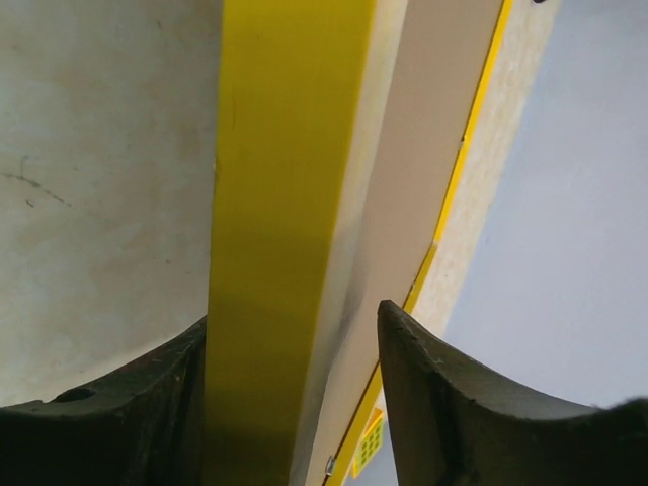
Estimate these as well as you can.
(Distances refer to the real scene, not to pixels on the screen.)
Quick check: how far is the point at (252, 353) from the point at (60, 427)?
about 4.3cm

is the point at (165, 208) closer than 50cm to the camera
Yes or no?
yes

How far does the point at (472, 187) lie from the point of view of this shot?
about 57.7cm

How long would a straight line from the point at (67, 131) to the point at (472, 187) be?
about 50.2cm

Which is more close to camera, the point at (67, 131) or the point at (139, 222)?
the point at (67, 131)

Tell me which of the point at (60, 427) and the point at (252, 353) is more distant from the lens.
the point at (252, 353)

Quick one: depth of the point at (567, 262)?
about 63.3cm

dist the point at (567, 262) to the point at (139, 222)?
about 61.0cm

